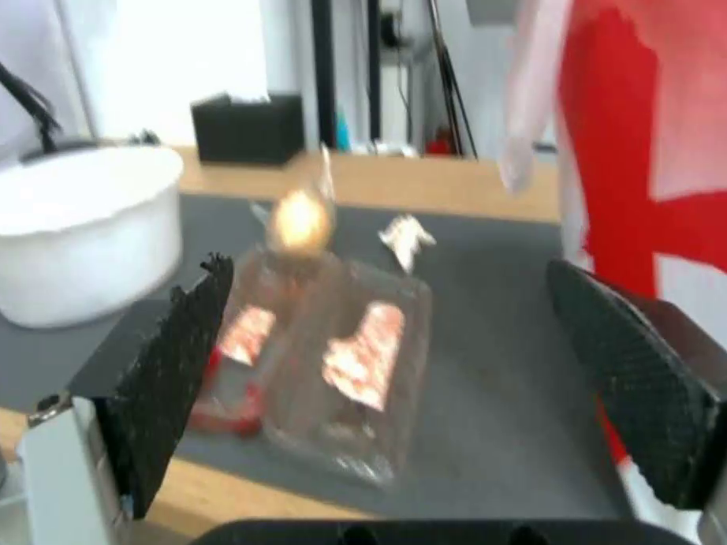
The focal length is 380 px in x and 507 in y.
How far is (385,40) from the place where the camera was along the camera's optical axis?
1939 mm

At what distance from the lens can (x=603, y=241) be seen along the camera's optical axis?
0.746 ft

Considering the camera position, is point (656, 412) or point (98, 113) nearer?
point (656, 412)

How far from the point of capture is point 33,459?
6.1cm

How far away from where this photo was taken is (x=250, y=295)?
429 mm

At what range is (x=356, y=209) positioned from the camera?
0.60m

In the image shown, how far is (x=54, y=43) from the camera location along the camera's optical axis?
921 mm

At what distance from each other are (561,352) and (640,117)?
20.0 centimetres

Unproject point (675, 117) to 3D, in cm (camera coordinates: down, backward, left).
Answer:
(-5.3, -17.5, -14.3)

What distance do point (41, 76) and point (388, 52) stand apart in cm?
137.6

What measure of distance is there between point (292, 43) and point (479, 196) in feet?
1.96

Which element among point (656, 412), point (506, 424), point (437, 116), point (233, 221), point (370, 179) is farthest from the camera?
point (437, 116)

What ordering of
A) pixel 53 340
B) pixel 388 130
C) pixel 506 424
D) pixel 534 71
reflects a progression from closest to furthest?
pixel 534 71, pixel 506 424, pixel 53 340, pixel 388 130

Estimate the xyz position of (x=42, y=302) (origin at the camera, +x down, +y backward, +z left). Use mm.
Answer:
(22, -379, 319)

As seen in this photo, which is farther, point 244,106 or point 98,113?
point 98,113

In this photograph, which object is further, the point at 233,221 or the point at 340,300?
the point at 233,221

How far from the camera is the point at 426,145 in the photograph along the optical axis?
8.775 ft

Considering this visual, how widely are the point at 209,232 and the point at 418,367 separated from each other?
0.36m

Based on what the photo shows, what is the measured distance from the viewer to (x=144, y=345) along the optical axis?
0.08m

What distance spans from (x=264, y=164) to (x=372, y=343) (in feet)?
1.74

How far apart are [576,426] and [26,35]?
128.2 cm

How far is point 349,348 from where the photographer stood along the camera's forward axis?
0.34 metres

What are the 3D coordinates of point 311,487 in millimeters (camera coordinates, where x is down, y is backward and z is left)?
(111, -266, 36)
